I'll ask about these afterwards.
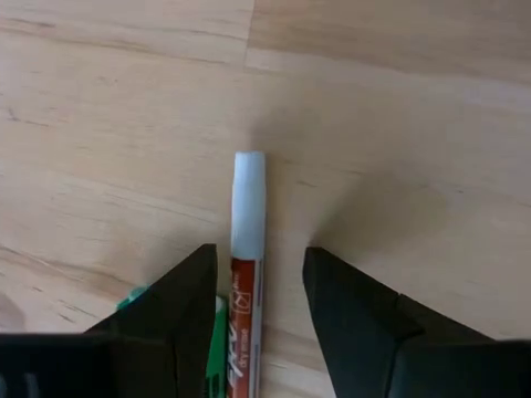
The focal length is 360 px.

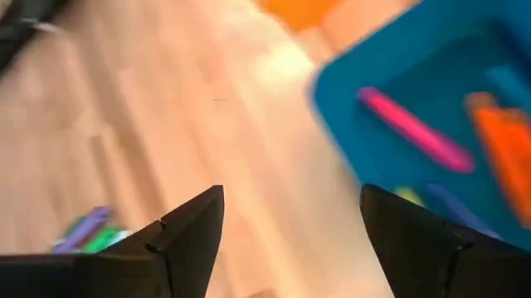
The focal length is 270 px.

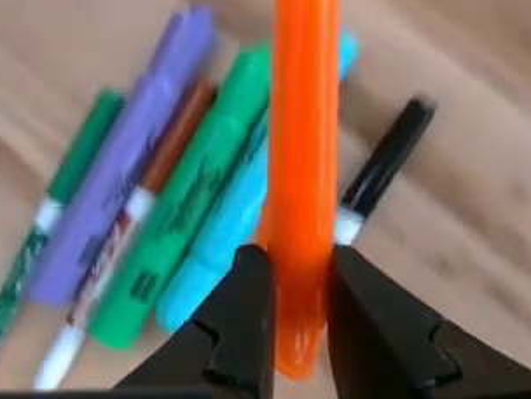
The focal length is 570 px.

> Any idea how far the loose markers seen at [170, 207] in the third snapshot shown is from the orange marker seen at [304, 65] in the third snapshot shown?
My estimate is 118 millimeters.
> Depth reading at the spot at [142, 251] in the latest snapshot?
That's 203 millimeters.
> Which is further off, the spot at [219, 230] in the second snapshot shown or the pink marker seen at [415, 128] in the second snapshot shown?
The pink marker seen at [415, 128] in the second snapshot shown lies farther out.
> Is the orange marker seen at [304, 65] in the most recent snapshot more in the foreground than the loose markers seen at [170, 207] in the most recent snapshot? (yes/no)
Yes
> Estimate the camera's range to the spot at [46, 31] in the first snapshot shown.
Roughly 106 millimeters from the viewpoint.
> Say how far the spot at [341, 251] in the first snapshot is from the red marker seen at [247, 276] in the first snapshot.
About 27 millimeters.
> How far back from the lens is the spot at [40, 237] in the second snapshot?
Looks like 389 millimeters.
